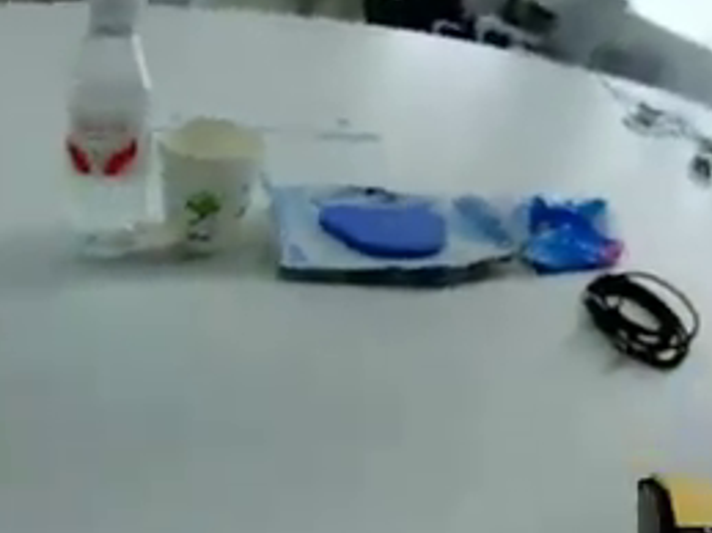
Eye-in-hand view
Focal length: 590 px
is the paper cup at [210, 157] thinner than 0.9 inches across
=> No
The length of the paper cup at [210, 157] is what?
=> 3.7 inches
